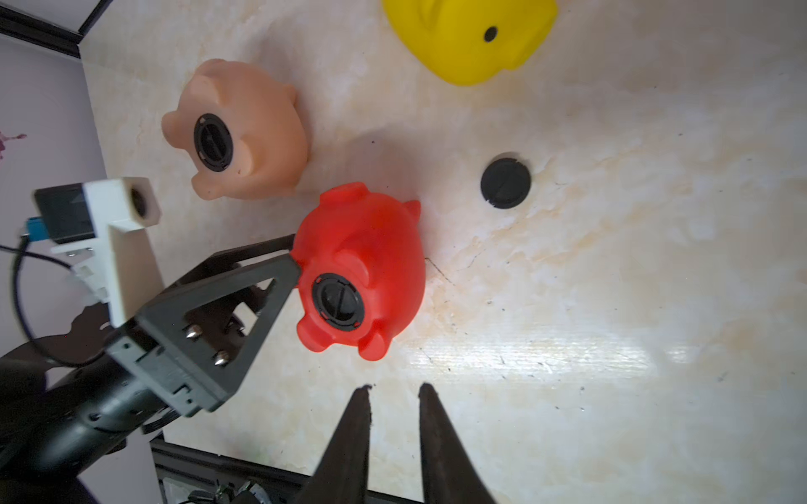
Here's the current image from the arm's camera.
Question: The yellow pig within 400 millimeters of the fingers' ends? Write 1 for yes and 0 for no.
Answer: 1

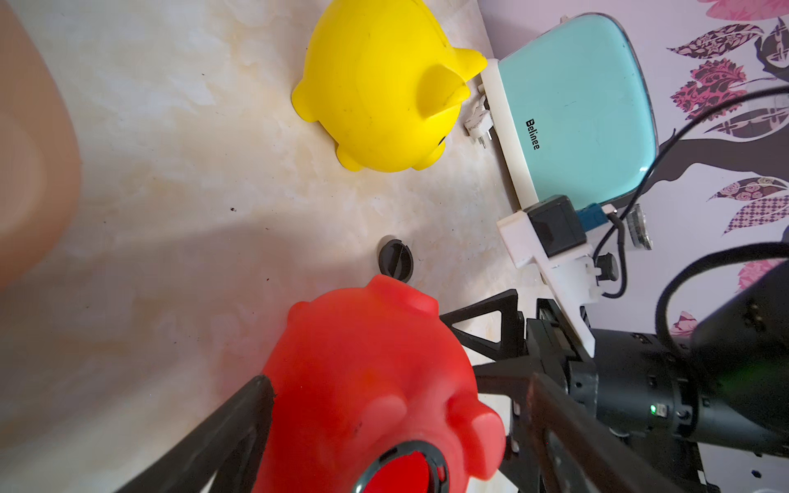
Question: The yellow pig within 300 millimeters of the fingers' ends? Write 1 for yes and 0 for no.
Answer: 1

